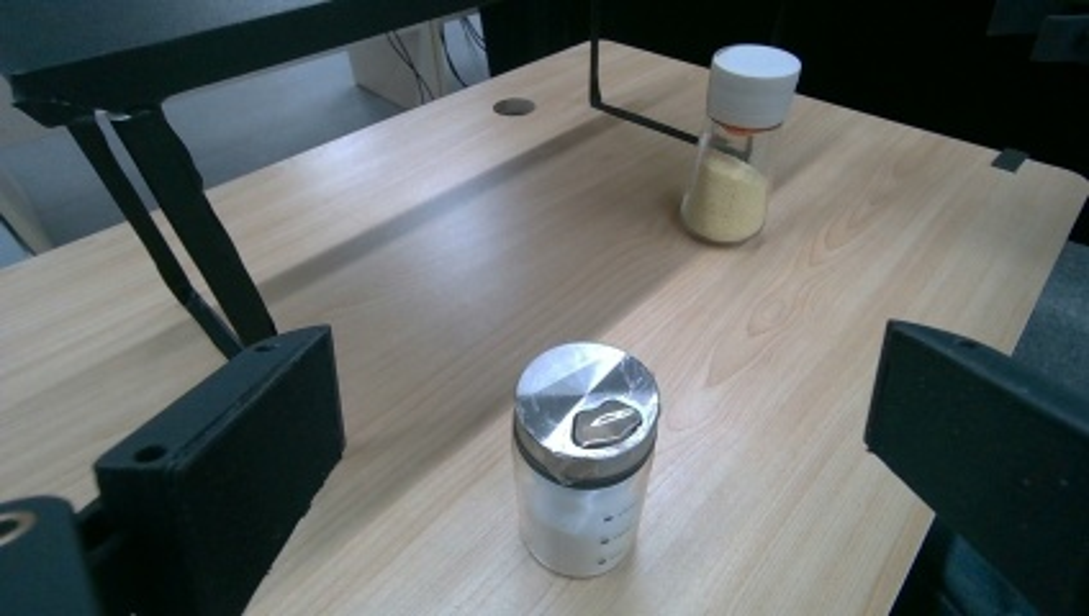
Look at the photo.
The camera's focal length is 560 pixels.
Would the white-lidded jar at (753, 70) need a longer hook than the silver lid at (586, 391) to pull it in to the camera?
=> yes
Want the white-lidded jar farther from the image centre? Push it from which side, left or right?
=> left
With y growing downward, would a filter keeping objects whose y is smaller than the y of the white-lidded jar keep the silver lid?
=> no
If the aim is to nudge the silver lid so it ends up nearer the white-lidded jar, should the gripper contact the silver lid on its left or right side from the camera's perspective?
=> left
Which of the silver lid or the white-lidded jar sits with a smaller gap to the image's upper border?
=> the white-lidded jar
